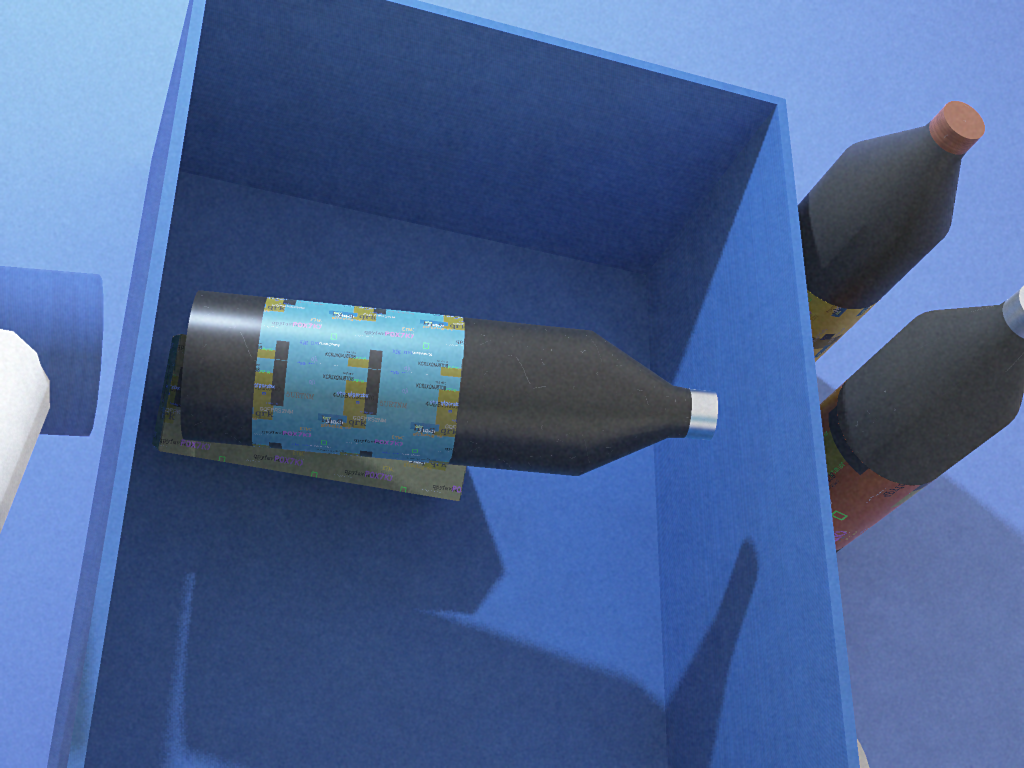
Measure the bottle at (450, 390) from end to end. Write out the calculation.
Physical size ~ 31.2 cm
Endpoints: (183, 364), (716, 417)
Apparent size = sqrt((716 - 183)**2 + (417 - 364)**2) = 536 px
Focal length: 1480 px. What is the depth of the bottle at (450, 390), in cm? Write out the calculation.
Depth = focal length * physical size / apparent size = 1480 * 31.2 / 536 = 86.1 cm
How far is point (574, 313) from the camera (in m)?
1.141
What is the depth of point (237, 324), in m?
0.832
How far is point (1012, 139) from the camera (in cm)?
143.7
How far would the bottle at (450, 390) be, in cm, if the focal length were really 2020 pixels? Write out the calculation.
Depth = focal length * physical size / apparent size = 2020 * 31.2 / 536 = 117.6 cm
